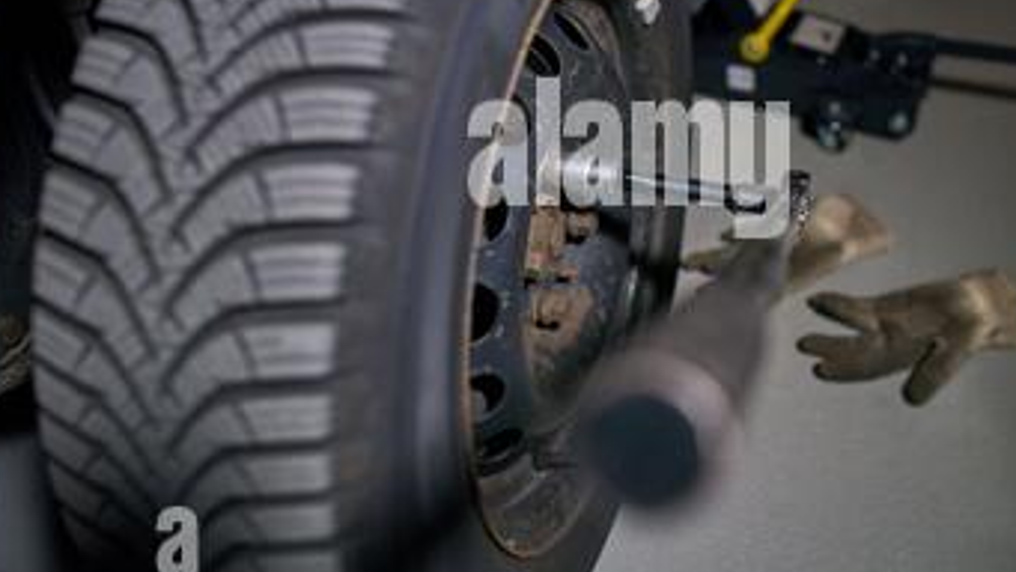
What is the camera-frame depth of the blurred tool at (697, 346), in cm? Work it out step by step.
Edge pixels: (573, 434), (813, 197)
True size across the view ≈ 17.3 cm
Apparent size = √((813 − 573)² + (434 − 197)²) = 337 px
Focal length ≈ 1210 px
Distance from the camera = focal length × true size ÷ apparent size = 1210 × 17.3 ÷ 337 = 62.1 cm
